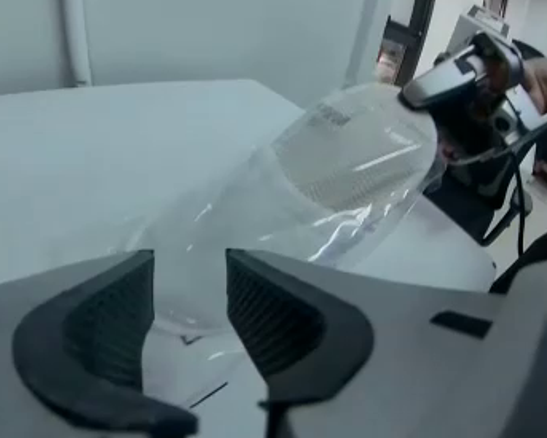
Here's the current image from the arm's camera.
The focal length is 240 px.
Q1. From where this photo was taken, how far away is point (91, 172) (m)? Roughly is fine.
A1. The camera is 0.21 metres from point (91, 172).

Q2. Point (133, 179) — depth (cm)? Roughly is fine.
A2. It's roughly 22 centimetres from the lens.

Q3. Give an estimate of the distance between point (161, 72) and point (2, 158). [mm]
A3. ~430 millimetres

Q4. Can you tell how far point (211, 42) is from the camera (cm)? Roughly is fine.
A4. 48 centimetres.

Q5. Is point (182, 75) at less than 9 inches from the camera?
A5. no

